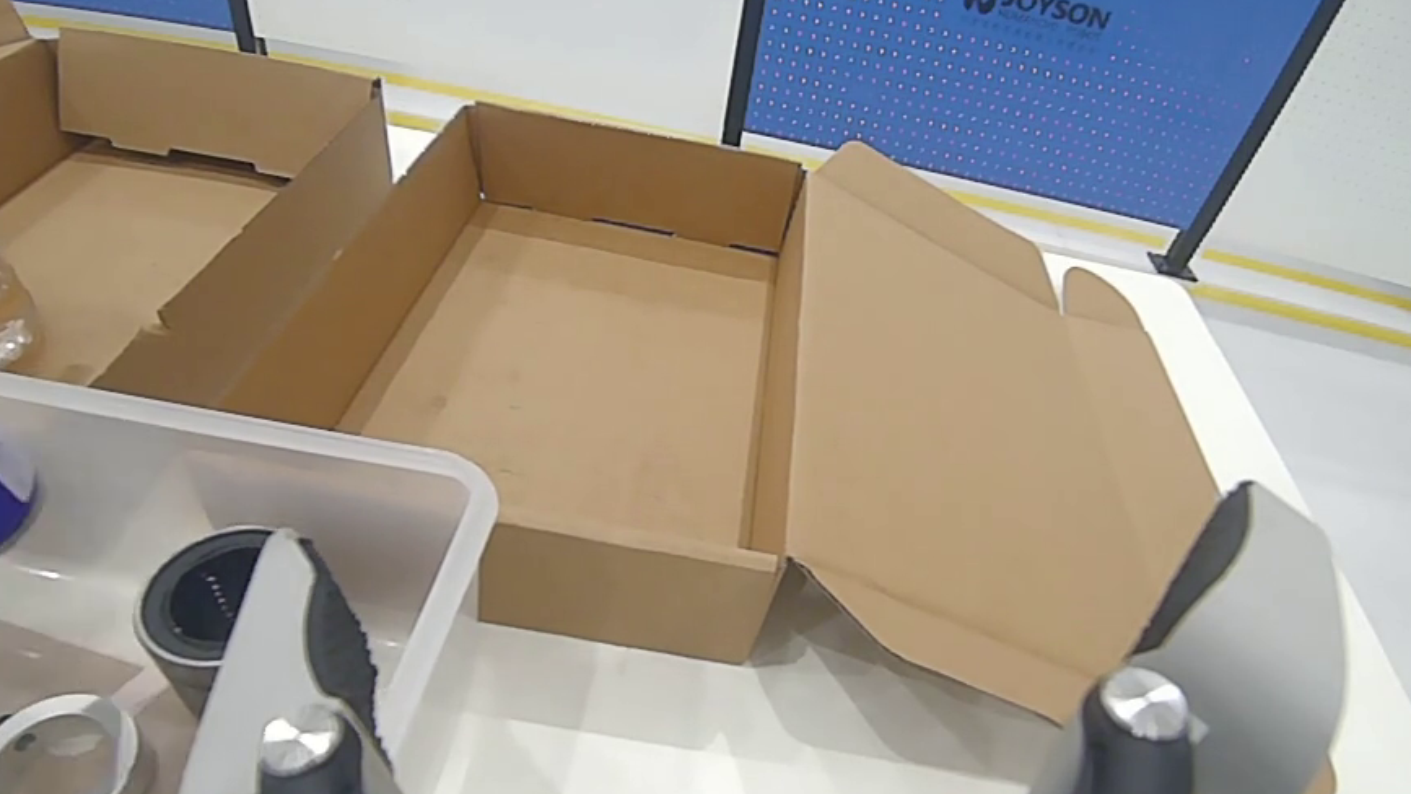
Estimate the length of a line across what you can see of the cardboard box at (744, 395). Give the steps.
Real span ≈ 52.8 cm
Edges: (178, 298), (1209, 475)
Apparent span = sqrt((1209 - 178)^2 + (475 - 298)^2) = 1046 px
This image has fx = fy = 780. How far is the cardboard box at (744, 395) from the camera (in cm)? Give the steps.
Depth = focal length * real span / apparent span = 780 * 52.8 / 1046 = 39.4 cm
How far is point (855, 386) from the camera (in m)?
0.352
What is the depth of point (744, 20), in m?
2.118
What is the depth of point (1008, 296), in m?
0.501
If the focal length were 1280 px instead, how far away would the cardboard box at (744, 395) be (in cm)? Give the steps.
Depth = focal length * real span / apparent span = 1280 * 52.8 / 1046 = 64.6 cm
